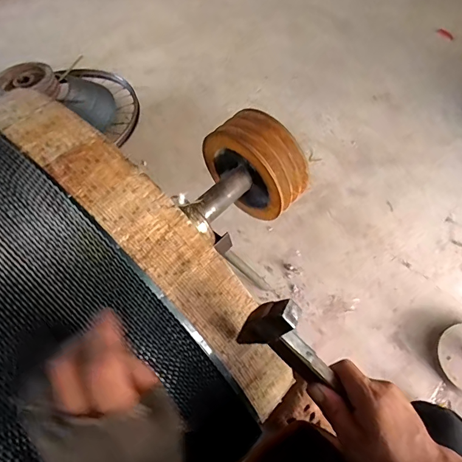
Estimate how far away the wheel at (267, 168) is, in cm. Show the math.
Edges: (220, 124), (292, 203)
Actual size ≈ 20.3 cm
Size in the image = sqrt((292 - 220)^2 + (203 - 124)^2) = 107 px
Focal length ≈ 400 px
Distance = focal length * actual size / size in the image = 400 * 20.3 / 107 = 75.9 cm
